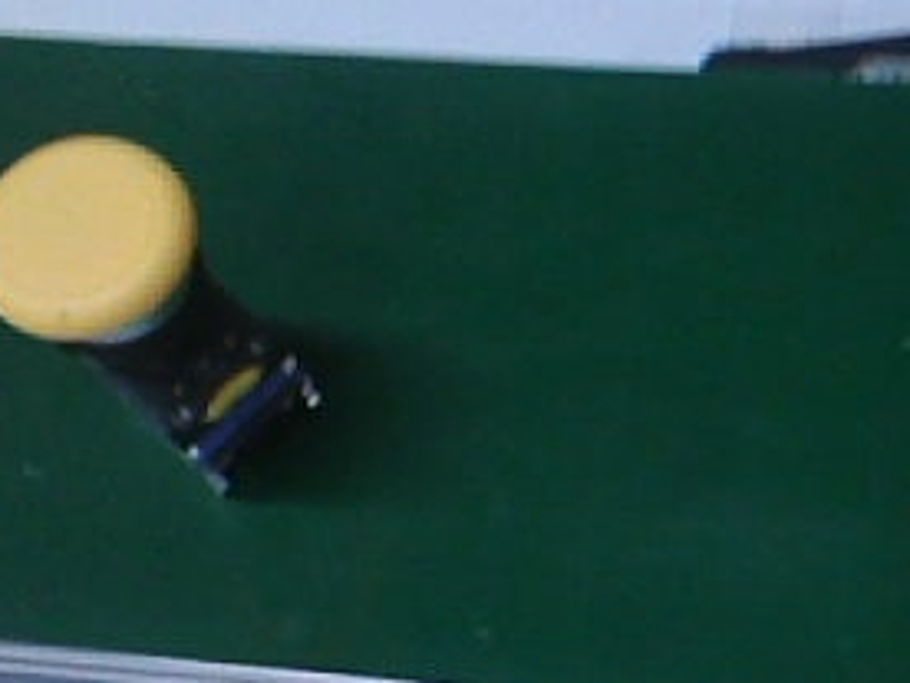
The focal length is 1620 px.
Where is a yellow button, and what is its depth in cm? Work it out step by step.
Position in the image: (87, 235)
Opposite edges: (84, 136), (84, 341)
Size in pixels = 341 - 136 = 205 px
True size: about 3.4 cm
Depth = focal length * true size / size in pixels = 1620 * 3.4 / 205 = 26.9 cm
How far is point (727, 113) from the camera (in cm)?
35.7
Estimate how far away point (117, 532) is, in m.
0.337
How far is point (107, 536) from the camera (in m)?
0.337
